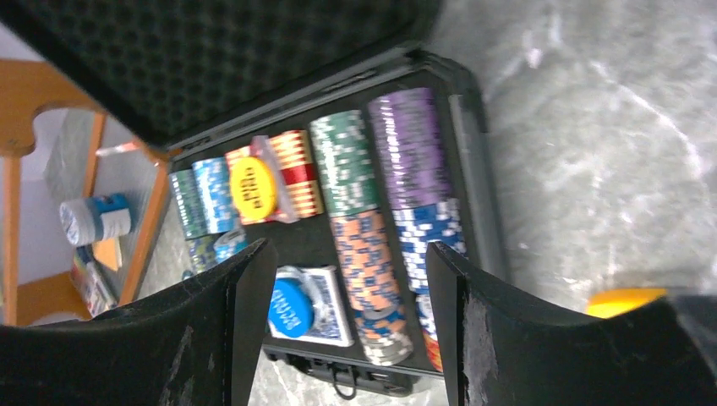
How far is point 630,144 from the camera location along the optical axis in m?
0.208

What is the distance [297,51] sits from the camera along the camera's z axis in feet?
0.843

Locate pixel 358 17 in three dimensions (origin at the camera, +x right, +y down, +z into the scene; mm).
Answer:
(-4, -111, 222)

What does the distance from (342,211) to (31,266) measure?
782 mm

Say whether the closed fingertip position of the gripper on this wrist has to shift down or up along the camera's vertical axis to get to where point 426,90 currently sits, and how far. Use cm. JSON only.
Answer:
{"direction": "up", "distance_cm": 8.2}

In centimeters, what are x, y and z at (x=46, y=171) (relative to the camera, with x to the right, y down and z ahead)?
(-67.2, -6.3, 76.3)

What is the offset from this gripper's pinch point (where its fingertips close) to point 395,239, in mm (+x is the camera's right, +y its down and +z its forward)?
(26, 7, 98)

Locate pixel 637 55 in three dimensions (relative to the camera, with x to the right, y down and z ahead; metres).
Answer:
(0.149, -0.080, 0.198)

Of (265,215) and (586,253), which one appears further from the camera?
(265,215)

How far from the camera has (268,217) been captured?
0.953 feet

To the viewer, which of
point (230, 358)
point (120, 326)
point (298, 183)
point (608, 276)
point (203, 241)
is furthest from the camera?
point (203, 241)

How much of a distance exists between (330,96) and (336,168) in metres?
0.052

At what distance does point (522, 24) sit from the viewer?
0.226 metres

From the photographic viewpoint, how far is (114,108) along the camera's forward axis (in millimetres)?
356

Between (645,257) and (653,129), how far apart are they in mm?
74

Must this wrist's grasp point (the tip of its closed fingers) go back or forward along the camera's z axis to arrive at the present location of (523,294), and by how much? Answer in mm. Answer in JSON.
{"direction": "back", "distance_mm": 62}

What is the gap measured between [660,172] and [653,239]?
0.039 metres

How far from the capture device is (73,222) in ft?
1.595

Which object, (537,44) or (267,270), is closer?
(267,270)

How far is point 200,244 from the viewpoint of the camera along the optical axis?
368 millimetres

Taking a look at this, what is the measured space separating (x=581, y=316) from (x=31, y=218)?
38.47 inches

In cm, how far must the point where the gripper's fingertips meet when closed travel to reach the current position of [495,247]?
11.6

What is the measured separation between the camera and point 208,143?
0.342 m

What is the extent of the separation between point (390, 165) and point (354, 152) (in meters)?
0.031

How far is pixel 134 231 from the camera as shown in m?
0.551

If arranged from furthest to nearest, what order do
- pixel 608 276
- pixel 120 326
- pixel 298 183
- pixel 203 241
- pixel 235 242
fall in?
pixel 203 241 → pixel 235 242 → pixel 298 183 → pixel 608 276 → pixel 120 326

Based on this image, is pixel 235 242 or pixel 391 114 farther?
pixel 235 242
